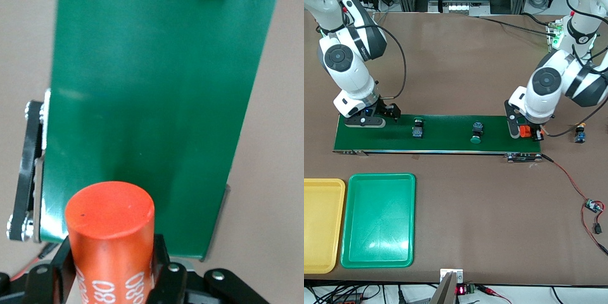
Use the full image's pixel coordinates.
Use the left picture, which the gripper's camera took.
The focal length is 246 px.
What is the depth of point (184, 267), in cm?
11.6
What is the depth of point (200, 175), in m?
0.199
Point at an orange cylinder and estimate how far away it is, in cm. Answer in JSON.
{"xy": [109, 228], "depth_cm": 11.7}
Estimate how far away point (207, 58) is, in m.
0.174
